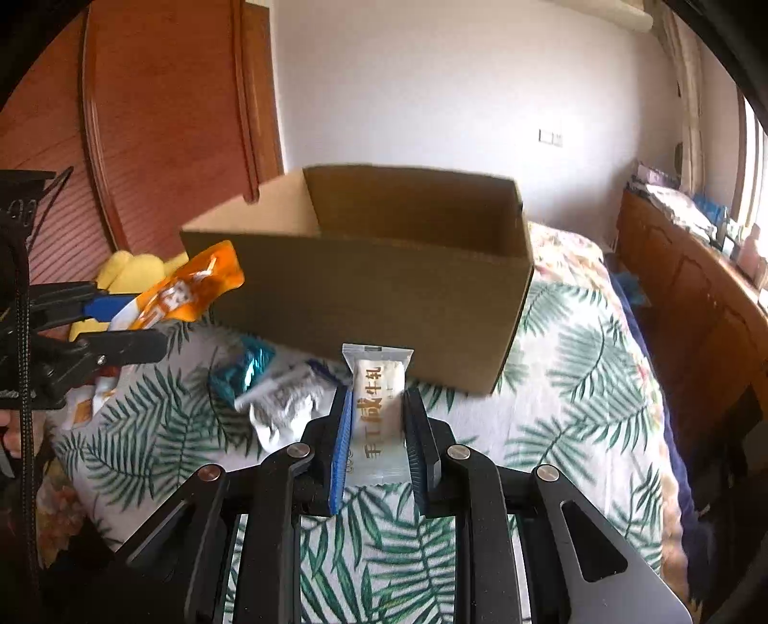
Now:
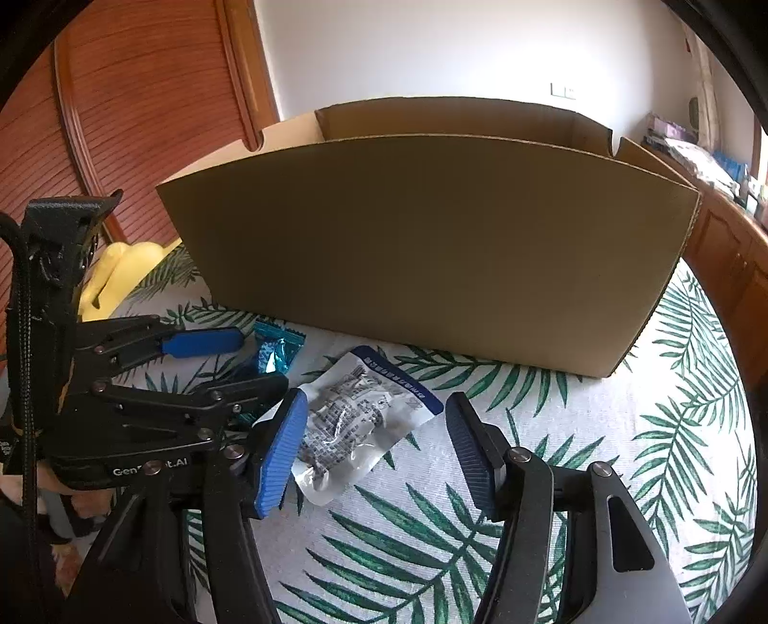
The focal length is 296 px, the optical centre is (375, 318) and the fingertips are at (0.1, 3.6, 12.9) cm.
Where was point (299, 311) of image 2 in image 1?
[273, 331]
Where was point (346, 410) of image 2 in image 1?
[294, 396]
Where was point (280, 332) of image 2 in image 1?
[259, 344]
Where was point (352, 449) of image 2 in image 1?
[293, 419]
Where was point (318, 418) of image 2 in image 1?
[277, 400]
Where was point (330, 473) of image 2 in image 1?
[278, 431]
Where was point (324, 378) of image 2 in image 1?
[284, 377]
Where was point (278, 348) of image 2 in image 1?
[257, 355]
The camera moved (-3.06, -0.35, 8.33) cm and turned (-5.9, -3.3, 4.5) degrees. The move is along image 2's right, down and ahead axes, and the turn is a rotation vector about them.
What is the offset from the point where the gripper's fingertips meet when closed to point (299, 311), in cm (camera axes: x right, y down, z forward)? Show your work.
Match in image 1: (273, 331)
Lens distortion: small
With the camera's turn undone = (273, 331) rotated by (5.9, 3.3, -4.5) degrees = (292, 308)
Shift in x = 292 - 299 = -7 px, too small to triangulate
Estimated depth ≈ 19.2 cm
Right of the camera ≈ -5.1 cm
Down from the camera ≈ -0.4 cm
Offset = (right, down, depth) - fingertips = (-5.1, -0.4, 19.2) - (0.1, 3.6, 12.9) = (-5.2, -4.0, 6.3) cm
Between the fingers? no
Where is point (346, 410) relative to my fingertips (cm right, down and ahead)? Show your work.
Match in image 1: (294, 396)
Lens distortion: small
With the camera's turn undone = (294, 396) rotated by (5.9, 3.3, -4.5) degrees = (319, 369)
Shift in y = 369 - 410 = -41 px
Pixels from centre = 369 - 318 = 51 px
Depth = (focal length * move down - pixels from centre * move ahead) / shift = (296 * (-0.35) - 51 * 8.33) / (-41) = (-103.6 - 424.83) / (-41) = -528.43 / (-41) = 12.9 cm
Right of the camera ≈ -1.3 cm
Down from the camera ≈ 4.2 cm
Offset = (right, down, depth) - fingertips = (-1.3, 4.2, 12.9) - (0.1, 3.6, 12.9) = (-1.4, 0.6, 0.0) cm
Between the fingers? yes
